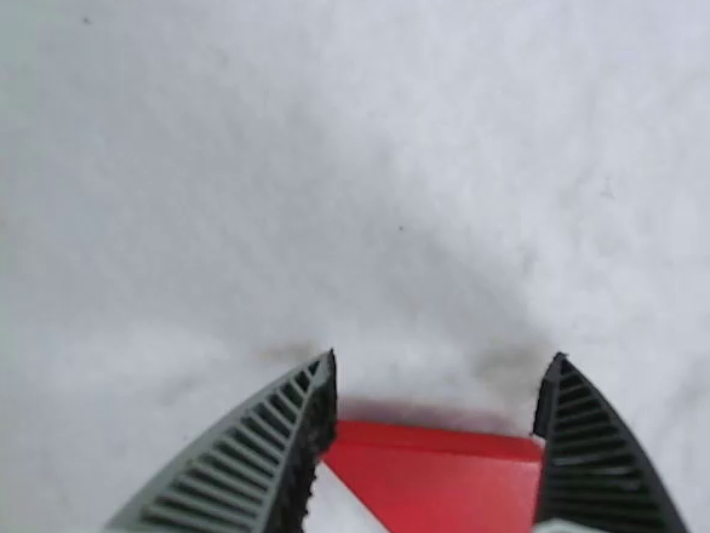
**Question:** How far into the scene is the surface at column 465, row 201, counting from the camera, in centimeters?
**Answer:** Approximately 11.3 cm.

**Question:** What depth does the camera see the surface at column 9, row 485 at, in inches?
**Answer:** It's about 5.2 in away.

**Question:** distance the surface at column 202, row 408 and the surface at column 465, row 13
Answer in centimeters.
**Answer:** Looks like 10.0 cm.

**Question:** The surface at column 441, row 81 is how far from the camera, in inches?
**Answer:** Depth: 4.2 in.

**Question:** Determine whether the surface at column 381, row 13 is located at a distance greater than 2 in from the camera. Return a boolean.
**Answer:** True

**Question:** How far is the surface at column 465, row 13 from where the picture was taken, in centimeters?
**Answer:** 10.4 cm, roughly.

